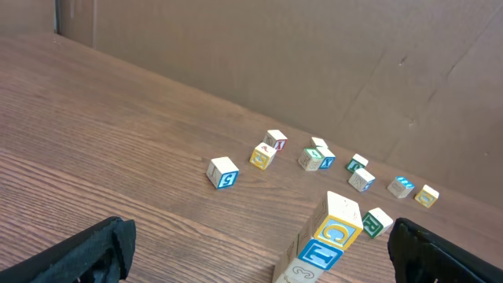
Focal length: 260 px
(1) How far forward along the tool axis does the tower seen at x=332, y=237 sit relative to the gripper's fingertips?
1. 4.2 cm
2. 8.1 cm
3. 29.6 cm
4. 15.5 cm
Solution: 2
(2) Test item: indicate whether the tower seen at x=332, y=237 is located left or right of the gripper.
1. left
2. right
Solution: 2
